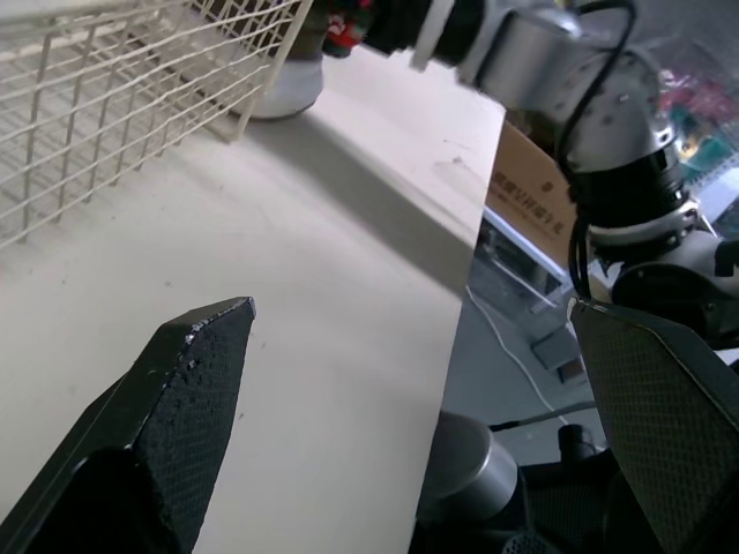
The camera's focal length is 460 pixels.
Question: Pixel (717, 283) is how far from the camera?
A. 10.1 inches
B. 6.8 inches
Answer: A. 10.1 inches

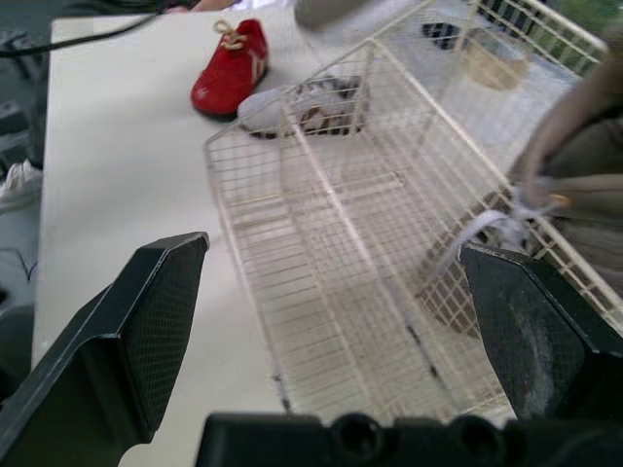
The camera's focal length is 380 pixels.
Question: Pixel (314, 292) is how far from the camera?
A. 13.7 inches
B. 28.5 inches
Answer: A. 13.7 inches

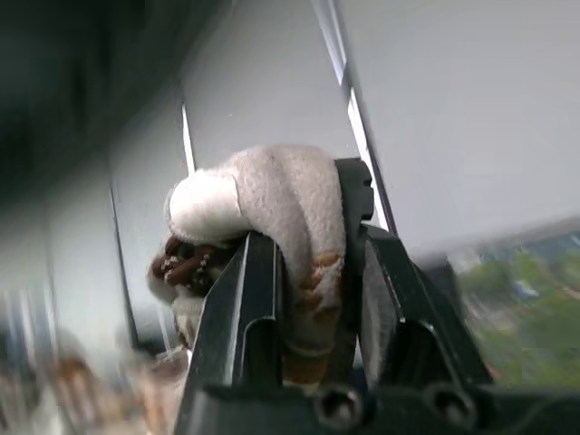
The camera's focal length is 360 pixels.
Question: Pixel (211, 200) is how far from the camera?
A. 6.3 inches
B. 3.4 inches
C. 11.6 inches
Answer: B. 3.4 inches

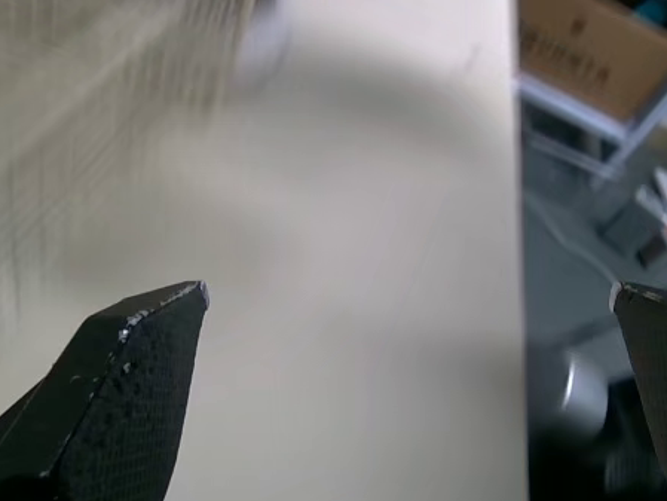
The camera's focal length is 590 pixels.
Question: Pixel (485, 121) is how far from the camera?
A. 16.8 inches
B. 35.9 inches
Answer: A. 16.8 inches

